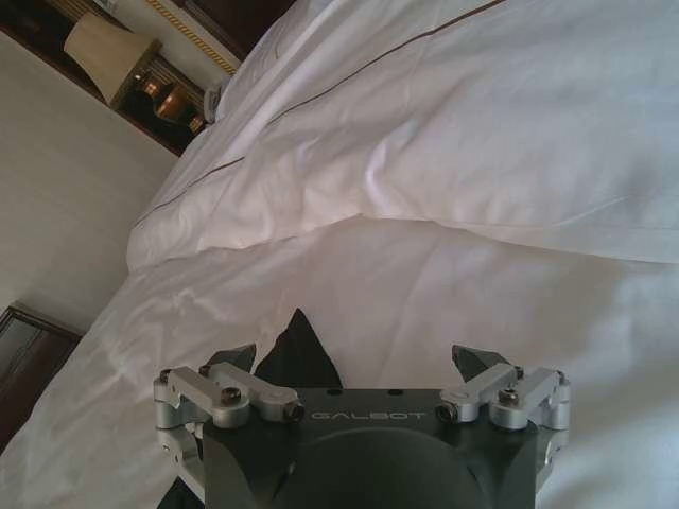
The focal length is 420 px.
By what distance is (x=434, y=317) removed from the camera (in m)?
0.28

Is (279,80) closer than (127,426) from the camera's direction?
No

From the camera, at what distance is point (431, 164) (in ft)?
0.95

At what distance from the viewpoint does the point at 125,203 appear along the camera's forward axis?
325.9cm

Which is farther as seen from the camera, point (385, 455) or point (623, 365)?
point (623, 365)

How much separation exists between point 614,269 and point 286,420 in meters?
0.19

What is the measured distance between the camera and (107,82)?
2042 millimetres

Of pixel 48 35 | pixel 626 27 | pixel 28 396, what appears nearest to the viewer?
pixel 626 27

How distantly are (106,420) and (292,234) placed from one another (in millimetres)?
463

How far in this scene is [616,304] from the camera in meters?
0.20

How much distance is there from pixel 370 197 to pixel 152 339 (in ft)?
1.76

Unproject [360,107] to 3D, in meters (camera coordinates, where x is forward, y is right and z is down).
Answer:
(0.393, 0.024, -0.143)

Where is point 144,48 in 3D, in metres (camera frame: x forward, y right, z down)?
(2.043, -0.944, -1.046)

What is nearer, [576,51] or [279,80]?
[576,51]

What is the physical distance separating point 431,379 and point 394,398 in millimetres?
131

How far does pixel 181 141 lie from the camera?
338.3 centimetres

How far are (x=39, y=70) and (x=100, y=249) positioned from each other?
4.420 feet

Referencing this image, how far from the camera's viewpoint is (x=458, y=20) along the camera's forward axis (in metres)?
0.33

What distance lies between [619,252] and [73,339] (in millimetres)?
3093

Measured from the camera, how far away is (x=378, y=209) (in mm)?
354

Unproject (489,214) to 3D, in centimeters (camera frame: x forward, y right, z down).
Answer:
(26.0, 9.7, -2.7)

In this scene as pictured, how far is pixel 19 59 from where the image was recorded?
290.5 centimetres

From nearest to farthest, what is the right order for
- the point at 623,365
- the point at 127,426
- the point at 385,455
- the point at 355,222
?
the point at 385,455
the point at 623,365
the point at 355,222
the point at 127,426
